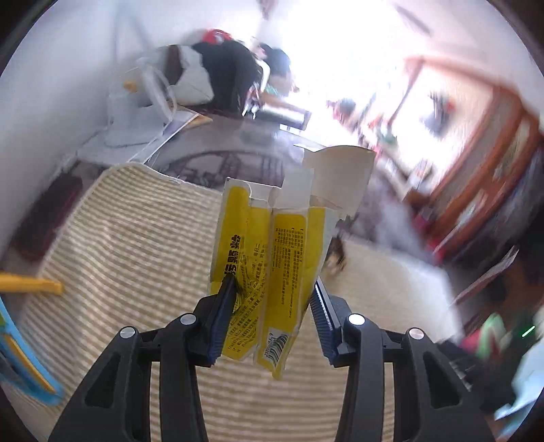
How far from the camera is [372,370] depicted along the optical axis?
0.048m

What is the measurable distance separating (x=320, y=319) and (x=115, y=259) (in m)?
0.258

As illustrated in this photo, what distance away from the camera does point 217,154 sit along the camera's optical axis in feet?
1.467

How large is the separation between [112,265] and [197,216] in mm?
151

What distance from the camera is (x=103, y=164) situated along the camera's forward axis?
305 millimetres

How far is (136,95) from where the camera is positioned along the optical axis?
32.5cm

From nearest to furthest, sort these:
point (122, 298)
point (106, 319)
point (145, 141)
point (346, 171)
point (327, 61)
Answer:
point (346, 171)
point (106, 319)
point (122, 298)
point (145, 141)
point (327, 61)

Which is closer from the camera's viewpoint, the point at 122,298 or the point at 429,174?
the point at 122,298

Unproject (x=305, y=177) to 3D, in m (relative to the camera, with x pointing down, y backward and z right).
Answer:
(-0.026, -0.103, 0.017)

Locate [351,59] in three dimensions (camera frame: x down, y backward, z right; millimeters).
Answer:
(-3881, -3352, 1828)

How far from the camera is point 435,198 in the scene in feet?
6.763

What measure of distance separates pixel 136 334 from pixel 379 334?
0.093 metres

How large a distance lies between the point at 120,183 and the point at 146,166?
0.059 metres

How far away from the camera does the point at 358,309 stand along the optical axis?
29.0cm

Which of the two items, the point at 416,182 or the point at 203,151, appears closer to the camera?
the point at 203,151

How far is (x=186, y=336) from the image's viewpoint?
0.214ft

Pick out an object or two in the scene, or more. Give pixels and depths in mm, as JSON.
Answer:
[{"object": "flattened yellow carton", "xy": [269, 258], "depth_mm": 100}]

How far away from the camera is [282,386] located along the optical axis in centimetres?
18.7
